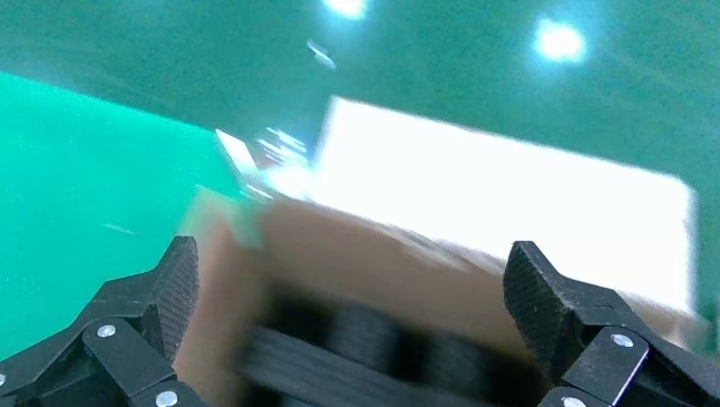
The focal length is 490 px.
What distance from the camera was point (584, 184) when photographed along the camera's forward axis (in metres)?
0.480

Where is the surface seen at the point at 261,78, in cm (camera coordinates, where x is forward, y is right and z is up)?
(50.7, -10.4, 13.0)

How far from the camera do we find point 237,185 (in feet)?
1.530

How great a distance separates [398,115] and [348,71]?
72 millimetres

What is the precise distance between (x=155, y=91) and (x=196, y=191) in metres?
0.124

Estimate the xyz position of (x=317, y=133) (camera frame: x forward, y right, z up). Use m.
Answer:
(0.488, -0.044, 0.070)

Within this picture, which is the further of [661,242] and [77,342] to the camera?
[661,242]

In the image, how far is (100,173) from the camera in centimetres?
46.8

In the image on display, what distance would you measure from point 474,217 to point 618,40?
258 millimetres

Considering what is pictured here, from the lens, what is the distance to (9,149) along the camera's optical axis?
1.544 ft

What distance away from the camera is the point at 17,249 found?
439 mm

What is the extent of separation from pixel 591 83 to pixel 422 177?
8.11 inches

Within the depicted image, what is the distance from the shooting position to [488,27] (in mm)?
537

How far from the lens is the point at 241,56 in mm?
516

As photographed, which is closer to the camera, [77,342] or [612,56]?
[77,342]

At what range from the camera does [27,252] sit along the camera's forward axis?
1.438 feet

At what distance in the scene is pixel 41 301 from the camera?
0.424 metres

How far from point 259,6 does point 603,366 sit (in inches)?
20.92

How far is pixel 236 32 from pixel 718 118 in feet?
1.637

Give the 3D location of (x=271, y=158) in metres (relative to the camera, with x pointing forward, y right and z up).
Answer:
(0.476, -0.088, 0.044)
